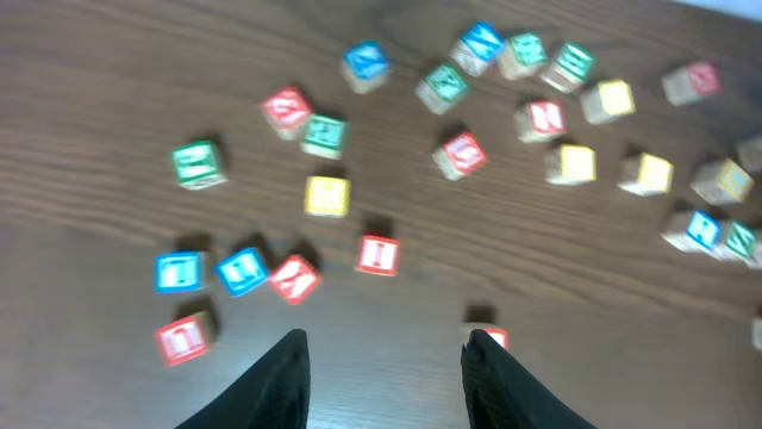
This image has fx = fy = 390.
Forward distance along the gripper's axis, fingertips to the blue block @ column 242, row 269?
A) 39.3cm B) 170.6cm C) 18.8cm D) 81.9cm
C) 18.8cm

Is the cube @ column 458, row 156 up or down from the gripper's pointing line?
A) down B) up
A) down

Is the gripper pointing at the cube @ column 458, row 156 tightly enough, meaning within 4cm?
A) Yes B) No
B) No

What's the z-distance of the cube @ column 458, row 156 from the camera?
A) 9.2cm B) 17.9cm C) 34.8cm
C) 34.8cm

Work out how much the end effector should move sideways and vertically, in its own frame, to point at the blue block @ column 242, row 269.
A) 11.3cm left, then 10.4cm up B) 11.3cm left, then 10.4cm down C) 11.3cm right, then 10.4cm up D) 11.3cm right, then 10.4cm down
B) 11.3cm left, then 10.4cm down

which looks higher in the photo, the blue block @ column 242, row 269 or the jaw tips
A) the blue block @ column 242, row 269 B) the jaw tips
A) the blue block @ column 242, row 269

